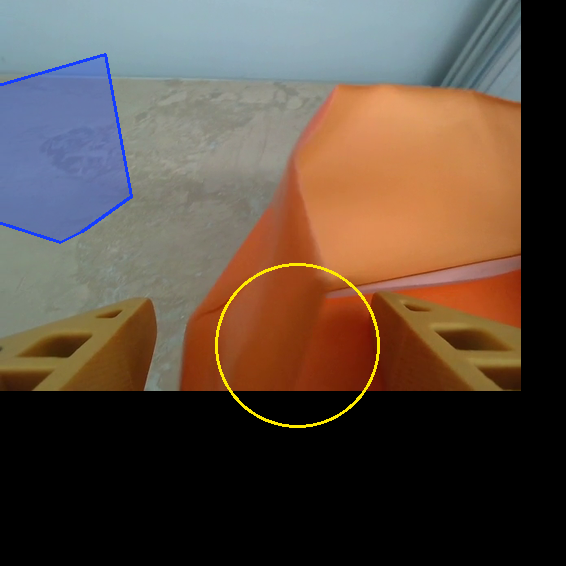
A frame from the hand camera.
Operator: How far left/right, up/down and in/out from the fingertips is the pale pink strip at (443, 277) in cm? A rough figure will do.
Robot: 6 right, 0 up and 1 forward
